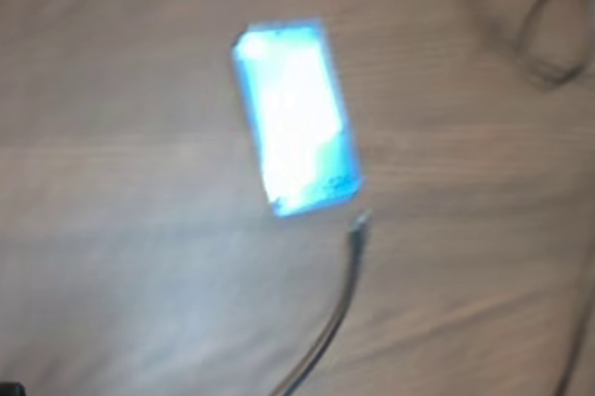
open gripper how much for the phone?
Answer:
0.081 m, roughly.
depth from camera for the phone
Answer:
I'd say 0.499 m.
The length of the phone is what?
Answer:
My estimate is 0.166 m.
